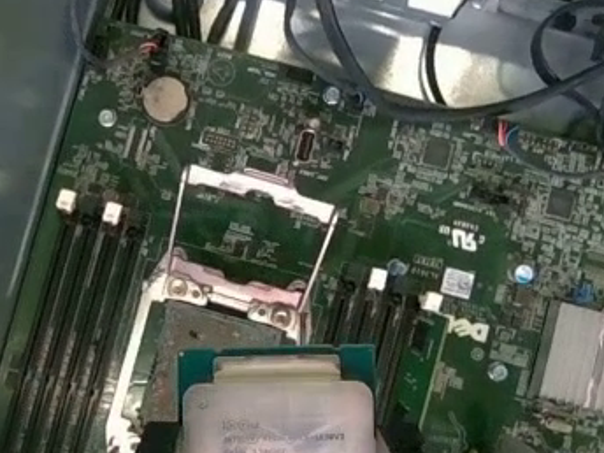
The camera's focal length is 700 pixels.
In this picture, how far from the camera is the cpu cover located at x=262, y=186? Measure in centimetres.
30.6 centimetres, roughly.
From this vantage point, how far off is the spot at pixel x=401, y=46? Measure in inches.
Somewhere near 12.9 inches.
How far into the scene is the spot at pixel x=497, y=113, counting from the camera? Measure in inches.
Maybe 12.1 inches.
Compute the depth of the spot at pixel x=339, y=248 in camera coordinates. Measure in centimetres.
It's about 31.1 centimetres away.
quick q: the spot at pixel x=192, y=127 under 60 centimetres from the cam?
yes
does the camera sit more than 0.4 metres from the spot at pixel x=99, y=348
no
